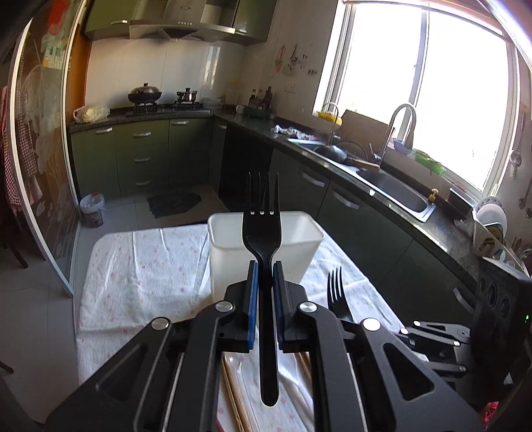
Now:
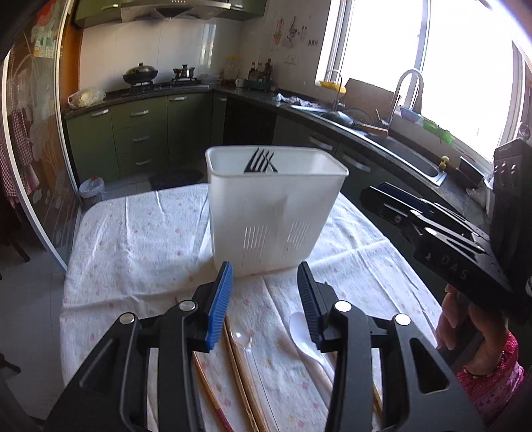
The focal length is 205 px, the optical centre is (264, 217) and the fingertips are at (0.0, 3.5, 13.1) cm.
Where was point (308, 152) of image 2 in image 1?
[293, 215]
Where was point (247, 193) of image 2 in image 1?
[240, 259]
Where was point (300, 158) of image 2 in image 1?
[285, 223]
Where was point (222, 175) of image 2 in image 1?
[222, 247]
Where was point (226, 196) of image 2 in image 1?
[224, 261]
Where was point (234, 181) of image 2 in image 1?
[231, 253]
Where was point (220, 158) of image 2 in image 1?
[219, 225]
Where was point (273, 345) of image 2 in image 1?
[259, 369]
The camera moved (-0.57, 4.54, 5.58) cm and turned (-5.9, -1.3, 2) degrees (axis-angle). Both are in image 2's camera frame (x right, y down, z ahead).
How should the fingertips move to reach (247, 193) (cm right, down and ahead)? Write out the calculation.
In image 1: (240, 259)
Lens distortion: small
Without the rotation = (240, 259) rotated by (5.9, 1.3, -2) degrees = (246, 238)
Parallax in y = 238 − 193 = 45 px
Pixels from centre = 238 − 217 = 21 px
Depth = (focal length × move down − pixels from centre × move ahead) / parallax = (205 × 4.54 − 21 × 5.58) / 45 = (930.7 − 117.18) / 45 = 813.52 / 45 = 18.1 cm
Right of the camera = (x − centre x) × depth / focal length = (247 − 264) × 18.1 / 205 = -1.5 cm
Down from the camera = (y − centre y) × depth / focal length = (193 − 217) × 18.1 / 205 = -2.1 cm
From the fingertips = (right, down, depth) − fingertips = (-1.5, -2.1, 18.1) − (0.0, 3.5, 13.1) = (-1.5, -5.6, 5.0) cm
Would the fingertips close on that exact spot? no
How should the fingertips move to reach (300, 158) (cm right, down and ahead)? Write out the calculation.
In image 1: (285, 223)
Lens distortion: small
Without the rotation = (285, 223) rotated by (5.9, 1.3, -2) degrees = (290, 201)
Parallax in y = 201 − 158 = 43 px
Pixels from centre = 201 − 217 = -16 px
Depth = (focal length × move down − pixels from centre × move ahead) / parallax = (205 × 4.54 − (-16) × 5.58) / 43 = (930.7 − (-89.28)) / 43 = 1019.98 / 43 = 23.7 cm
Right of the camera ≈ 4.3 cm
Down from the camera ≈ -7.1 cm
From the fingertips = (right, down, depth) − fingertips = (4.3, -7.1, 23.7) − (0.0, 3.5, 13.1) = (4.3, -10.6, 10.6) cm
Would the fingertips close on that exact spot? no
